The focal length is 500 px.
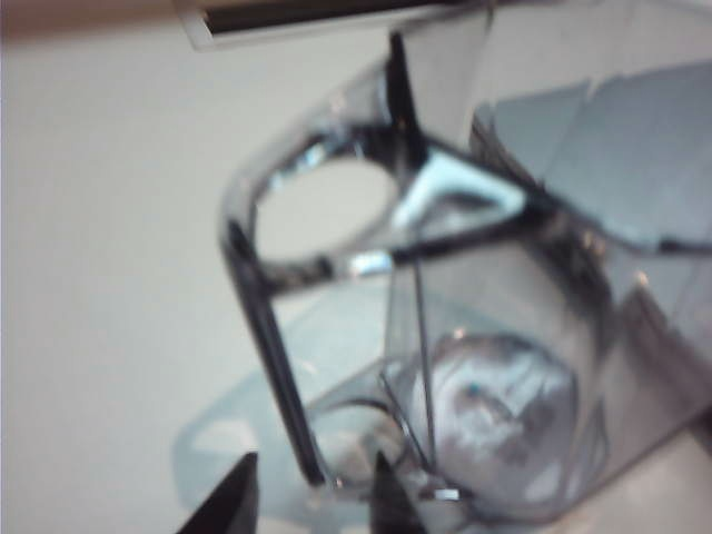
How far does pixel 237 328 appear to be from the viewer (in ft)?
0.554

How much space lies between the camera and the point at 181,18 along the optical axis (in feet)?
1.145

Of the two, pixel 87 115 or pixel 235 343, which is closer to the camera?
pixel 235 343

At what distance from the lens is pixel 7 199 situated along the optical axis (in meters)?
0.211

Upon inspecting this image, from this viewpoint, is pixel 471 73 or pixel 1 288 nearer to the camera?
pixel 1 288

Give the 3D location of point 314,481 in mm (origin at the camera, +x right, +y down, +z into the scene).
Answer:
(-13, 56, 134)

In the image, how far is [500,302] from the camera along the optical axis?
18.1 cm

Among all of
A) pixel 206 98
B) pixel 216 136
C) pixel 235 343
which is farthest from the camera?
pixel 206 98

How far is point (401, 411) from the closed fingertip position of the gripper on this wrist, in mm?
59

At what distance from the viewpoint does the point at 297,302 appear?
0.583ft

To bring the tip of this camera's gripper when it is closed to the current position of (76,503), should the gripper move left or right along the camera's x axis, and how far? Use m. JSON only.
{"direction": "left", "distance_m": 0.065}

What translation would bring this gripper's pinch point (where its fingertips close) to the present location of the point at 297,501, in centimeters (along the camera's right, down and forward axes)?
(-0.8, 2.3, 3.7)

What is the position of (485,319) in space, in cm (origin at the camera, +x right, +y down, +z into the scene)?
(4.2, 1.8, 17.5)

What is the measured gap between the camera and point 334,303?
0.584 feet

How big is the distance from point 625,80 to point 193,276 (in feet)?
0.732

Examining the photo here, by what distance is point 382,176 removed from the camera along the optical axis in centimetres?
23.1

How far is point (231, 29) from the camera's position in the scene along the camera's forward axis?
0.339m

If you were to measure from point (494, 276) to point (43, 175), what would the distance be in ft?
0.649

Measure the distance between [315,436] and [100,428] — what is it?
0.061 m

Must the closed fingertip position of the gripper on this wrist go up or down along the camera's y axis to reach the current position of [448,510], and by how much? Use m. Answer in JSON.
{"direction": "down", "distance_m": 0.025}

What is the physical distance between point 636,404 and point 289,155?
17.4 cm

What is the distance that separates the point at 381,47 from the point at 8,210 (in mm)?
229

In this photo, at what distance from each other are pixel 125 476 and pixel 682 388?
164mm

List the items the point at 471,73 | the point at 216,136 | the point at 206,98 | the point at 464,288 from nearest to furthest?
the point at 464,288 → the point at 216,136 → the point at 206,98 → the point at 471,73

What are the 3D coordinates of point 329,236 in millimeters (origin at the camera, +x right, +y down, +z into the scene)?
(-14, -13, 201)

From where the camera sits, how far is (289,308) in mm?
175

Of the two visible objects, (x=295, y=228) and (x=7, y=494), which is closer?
(x=7, y=494)
